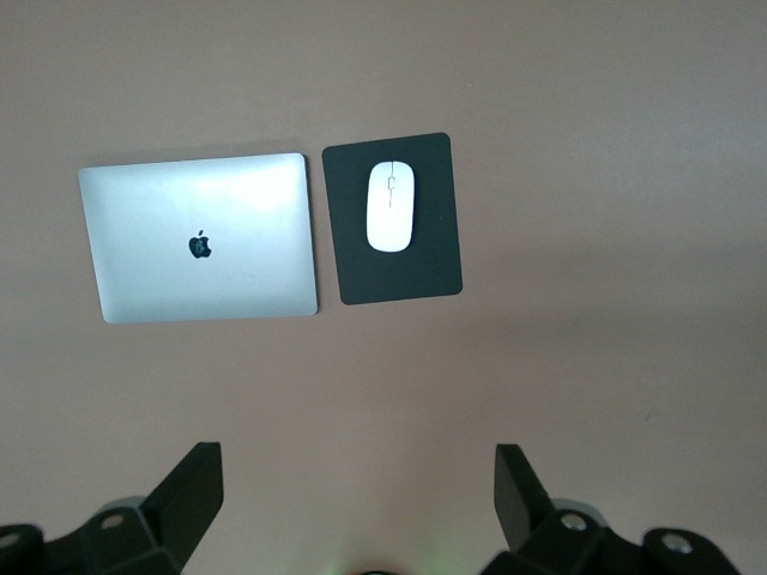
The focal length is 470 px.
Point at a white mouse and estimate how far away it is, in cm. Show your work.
Position in the image: (392, 180)
Edge pixels: (390, 162), (390, 252)
Span in pixels = 252 - 162 = 90 px
Real span ≈ 11.2 cm
Distance = focal length × real span / span in pixels = 470 × 11.2 / 90 = 58.5 cm
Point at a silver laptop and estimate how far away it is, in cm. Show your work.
Position in the image: (198, 238)
Edge pixels: (91, 249), (309, 233)
Span in pixels = √((309 - 91)² + (249 - 233)²) = 219 px
Real span ≈ 30.3 cm
Distance = focal length × real span / span in pixels = 470 × 30.3 / 219 = 65.0 cm
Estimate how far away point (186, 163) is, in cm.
60.2
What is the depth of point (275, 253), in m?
0.617
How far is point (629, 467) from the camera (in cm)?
65.8
